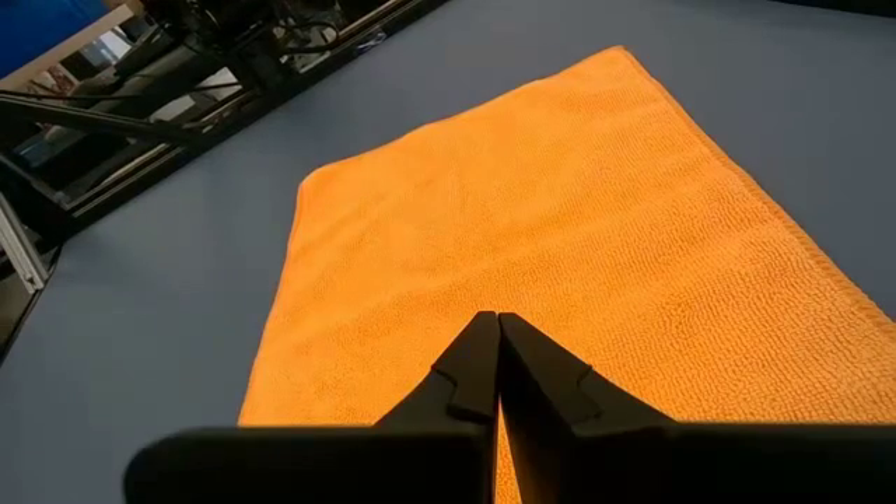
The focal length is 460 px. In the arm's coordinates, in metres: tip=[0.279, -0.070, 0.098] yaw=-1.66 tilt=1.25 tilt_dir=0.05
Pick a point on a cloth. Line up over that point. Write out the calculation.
Cloth: pixel (557, 209)
Spot straight below the gripper: (586, 488)
Offset right in the picture: about 0.020 m (measured parallel to the ground, though from here the point appears left of the landing spot)
Offset up in the picture: about 0.151 m
Picture right, in the arm's axes = (cos(yaw), sin(yaw)) = (cos(-1.66), sin(-1.66)) = (-0.089, -0.996)
Picture up, in the arm's axes = (-sin(yaw), cos(yaw)) = (0.996, -0.089)
Move = offset right * picture right + offset up * picture up = 0.020 * (-0.089, -0.996) + 0.151 * (0.996, -0.089) = (0.149, -0.033) m
Target = tip + move = (0.279, -0.070) + (0.149, -0.033) = (0.428, -0.103) m
Distance to move = sqrt(0.149^2 + (-0.033)^2) = 0.153 m
Already lined up (within 0.02 m)? 0.153 >= 0.02, so no
